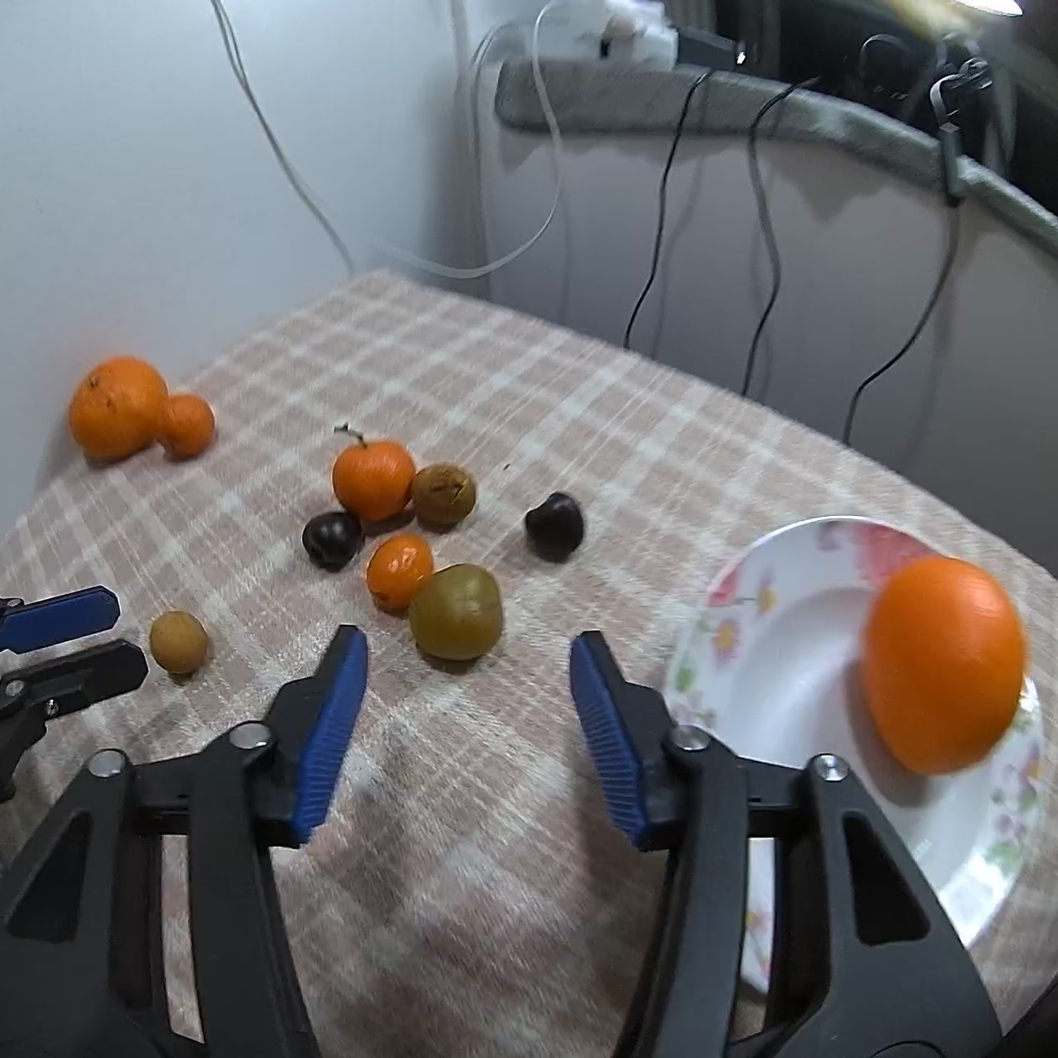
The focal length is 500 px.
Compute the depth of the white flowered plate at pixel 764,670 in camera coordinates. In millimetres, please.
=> ~144 mm
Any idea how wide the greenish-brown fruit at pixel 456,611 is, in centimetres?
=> ~3.2 cm
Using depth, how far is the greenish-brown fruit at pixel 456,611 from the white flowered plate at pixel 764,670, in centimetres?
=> ~10.9 cm
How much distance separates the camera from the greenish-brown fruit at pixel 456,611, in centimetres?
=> ~16.1 cm
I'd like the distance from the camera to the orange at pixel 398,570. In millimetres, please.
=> ~181 mm
